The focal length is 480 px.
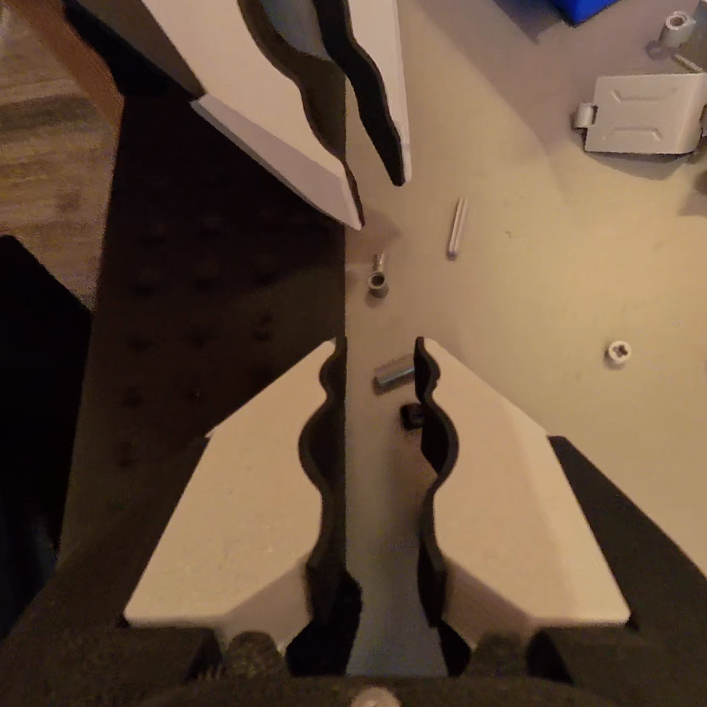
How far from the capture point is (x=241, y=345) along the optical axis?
17.3cm

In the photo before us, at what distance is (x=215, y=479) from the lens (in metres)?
0.08

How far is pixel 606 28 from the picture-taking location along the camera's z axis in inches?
8.03

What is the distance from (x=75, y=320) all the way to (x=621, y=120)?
0.25 metres

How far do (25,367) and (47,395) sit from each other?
0.49 inches

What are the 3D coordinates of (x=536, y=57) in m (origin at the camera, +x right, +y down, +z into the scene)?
(0.078, -0.123, 0.207)

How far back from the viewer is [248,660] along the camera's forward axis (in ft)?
0.18

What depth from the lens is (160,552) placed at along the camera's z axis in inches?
2.77

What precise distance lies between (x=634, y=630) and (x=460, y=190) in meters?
0.17

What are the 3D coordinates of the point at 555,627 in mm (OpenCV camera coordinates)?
(26, 36, 58)

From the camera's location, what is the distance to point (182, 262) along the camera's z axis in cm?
18.8

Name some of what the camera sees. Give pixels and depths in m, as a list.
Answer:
- short dark sleeve (393, 372): 0.173 m

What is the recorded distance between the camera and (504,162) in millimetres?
195

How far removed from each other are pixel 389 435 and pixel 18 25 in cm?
222.9

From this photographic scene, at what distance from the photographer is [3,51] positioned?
1.70m
